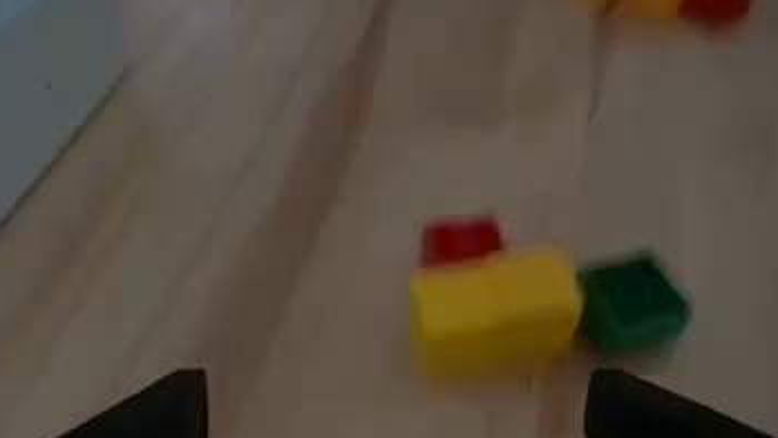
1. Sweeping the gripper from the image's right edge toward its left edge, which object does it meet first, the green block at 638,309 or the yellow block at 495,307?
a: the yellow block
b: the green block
b: the green block
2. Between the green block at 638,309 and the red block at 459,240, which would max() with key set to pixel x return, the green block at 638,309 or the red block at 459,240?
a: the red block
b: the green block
b: the green block
